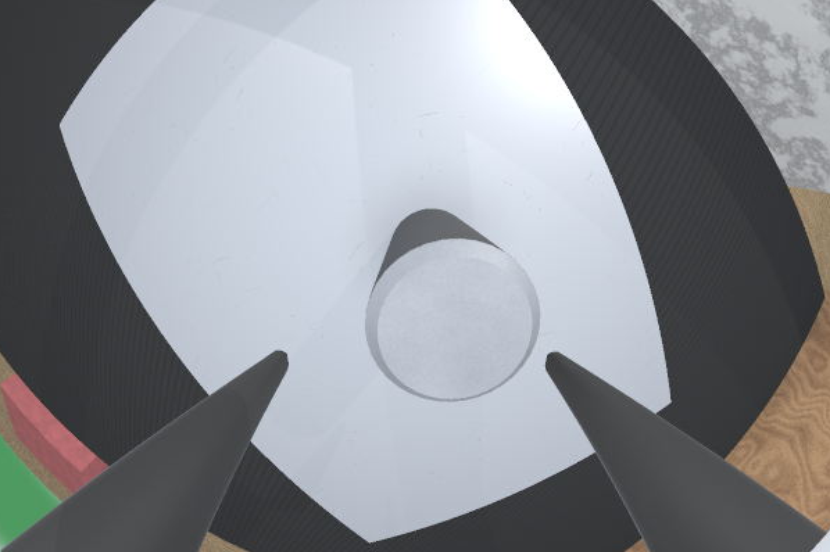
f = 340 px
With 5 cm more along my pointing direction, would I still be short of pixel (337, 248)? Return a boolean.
true
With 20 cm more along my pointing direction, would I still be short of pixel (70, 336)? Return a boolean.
false
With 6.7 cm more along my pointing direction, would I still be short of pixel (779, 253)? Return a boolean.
true
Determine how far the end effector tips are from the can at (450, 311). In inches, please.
About 0.8 in from the can at (450, 311).
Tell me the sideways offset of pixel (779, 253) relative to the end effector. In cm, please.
41.7 cm to the right or so.
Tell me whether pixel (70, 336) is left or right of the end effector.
Pretty sure it's left.
